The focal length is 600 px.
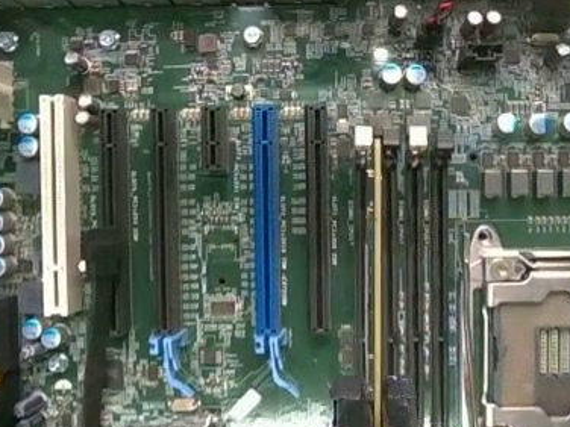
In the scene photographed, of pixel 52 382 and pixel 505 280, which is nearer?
pixel 505 280

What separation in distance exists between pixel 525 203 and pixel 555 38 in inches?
2.68

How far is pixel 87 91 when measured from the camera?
0.822 feet

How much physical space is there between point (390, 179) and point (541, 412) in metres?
0.113

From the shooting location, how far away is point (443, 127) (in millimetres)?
239

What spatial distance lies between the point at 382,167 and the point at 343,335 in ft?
0.232

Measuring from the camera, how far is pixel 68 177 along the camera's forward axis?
24.4 cm

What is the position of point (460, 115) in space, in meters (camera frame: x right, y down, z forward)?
(0.072, -0.040, 0.239)

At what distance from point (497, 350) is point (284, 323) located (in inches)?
3.47

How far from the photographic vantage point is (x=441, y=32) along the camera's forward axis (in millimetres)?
224

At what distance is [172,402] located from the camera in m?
0.252

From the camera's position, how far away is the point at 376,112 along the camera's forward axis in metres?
0.242

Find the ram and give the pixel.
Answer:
(379,299)

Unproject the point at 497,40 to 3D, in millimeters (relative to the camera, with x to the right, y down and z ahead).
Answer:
(87, -71, 237)

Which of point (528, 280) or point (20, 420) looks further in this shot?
point (20, 420)

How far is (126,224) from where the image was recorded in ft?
0.823

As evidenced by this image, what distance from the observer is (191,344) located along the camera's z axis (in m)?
0.251
